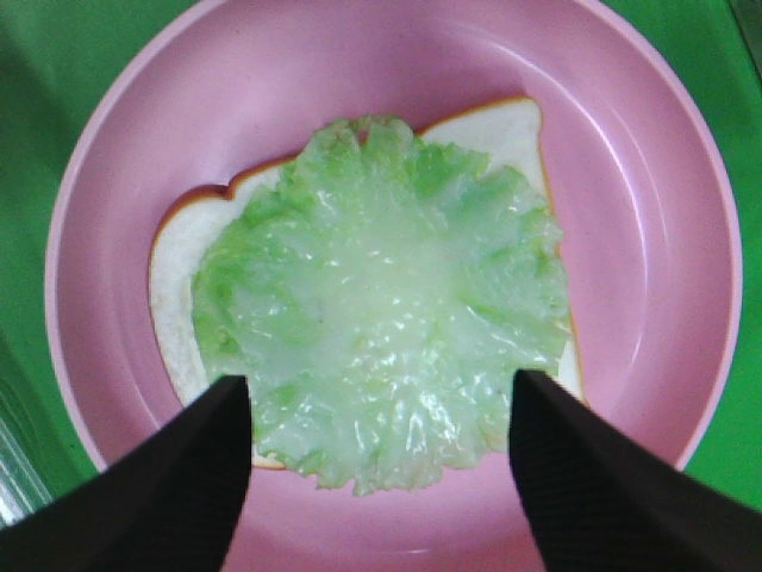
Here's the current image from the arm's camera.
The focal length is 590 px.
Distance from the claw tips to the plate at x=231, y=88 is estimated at 11.4 centimeters.
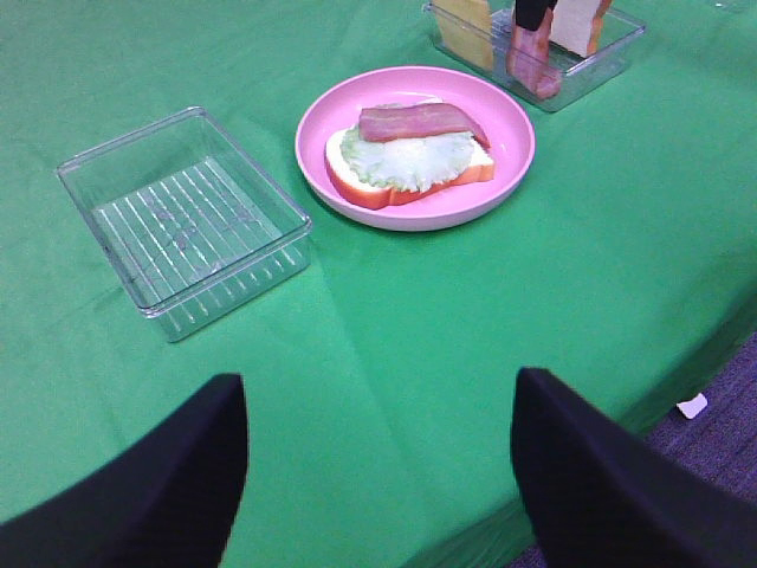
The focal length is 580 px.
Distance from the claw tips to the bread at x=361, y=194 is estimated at 37.8 centimeters.
